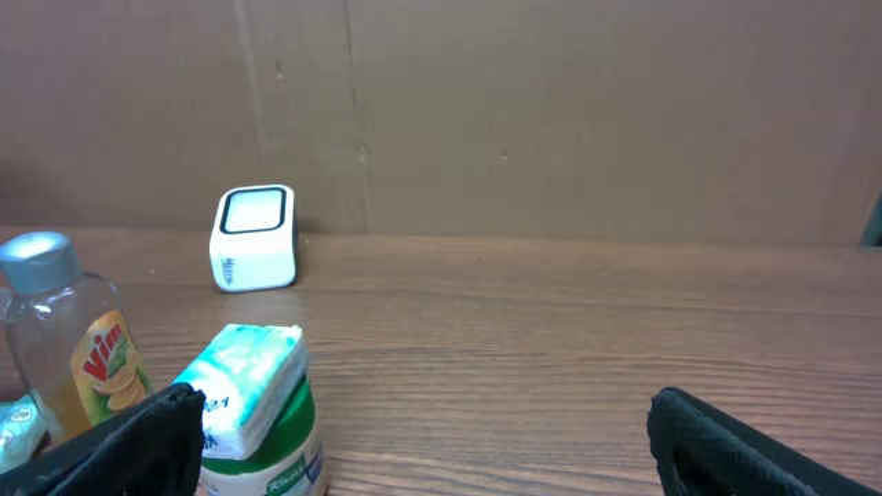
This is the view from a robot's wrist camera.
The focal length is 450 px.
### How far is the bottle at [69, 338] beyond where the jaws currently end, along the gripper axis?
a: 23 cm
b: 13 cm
b

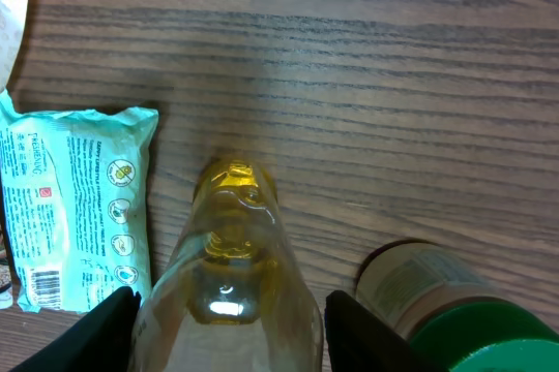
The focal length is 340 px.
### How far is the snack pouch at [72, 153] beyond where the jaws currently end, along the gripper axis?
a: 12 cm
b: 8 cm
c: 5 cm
b

